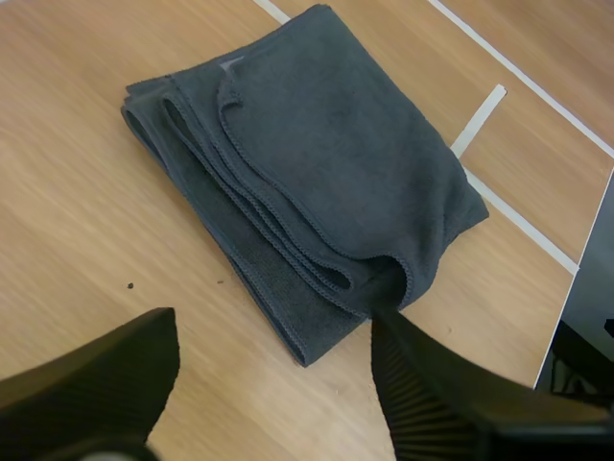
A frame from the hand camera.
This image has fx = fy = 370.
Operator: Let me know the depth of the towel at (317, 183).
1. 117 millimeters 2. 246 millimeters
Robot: 2
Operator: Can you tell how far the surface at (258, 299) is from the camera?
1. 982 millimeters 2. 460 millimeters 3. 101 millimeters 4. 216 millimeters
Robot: 4
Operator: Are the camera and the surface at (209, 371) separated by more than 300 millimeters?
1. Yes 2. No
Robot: 2
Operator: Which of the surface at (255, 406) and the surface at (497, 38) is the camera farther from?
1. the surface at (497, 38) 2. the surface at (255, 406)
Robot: 1
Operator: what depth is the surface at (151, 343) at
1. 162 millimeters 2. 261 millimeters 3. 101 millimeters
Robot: 3
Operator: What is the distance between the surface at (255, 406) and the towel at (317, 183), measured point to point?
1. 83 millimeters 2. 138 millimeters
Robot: 2
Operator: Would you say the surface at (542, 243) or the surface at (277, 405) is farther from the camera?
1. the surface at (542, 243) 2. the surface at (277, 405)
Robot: 1
